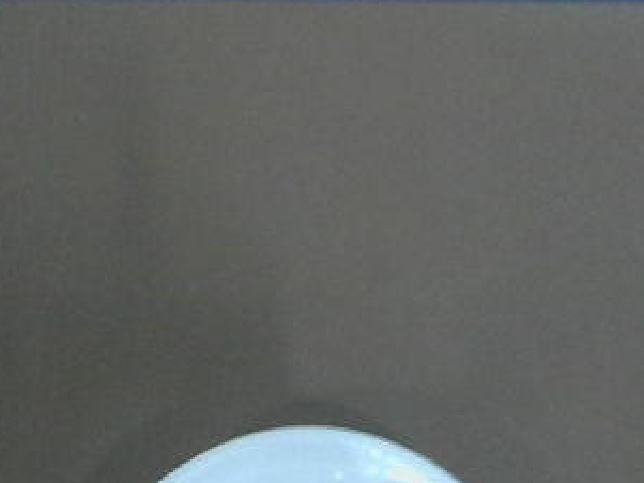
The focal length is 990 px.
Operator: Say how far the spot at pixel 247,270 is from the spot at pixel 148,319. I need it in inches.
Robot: 1.0 inches
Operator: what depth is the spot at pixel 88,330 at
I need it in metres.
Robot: 0.241 metres
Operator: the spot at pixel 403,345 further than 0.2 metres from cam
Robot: yes
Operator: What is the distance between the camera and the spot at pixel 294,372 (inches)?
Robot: 9.6 inches
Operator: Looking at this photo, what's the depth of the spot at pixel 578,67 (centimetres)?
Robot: 25.5 centimetres
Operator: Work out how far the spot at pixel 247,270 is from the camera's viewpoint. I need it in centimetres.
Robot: 24.5 centimetres
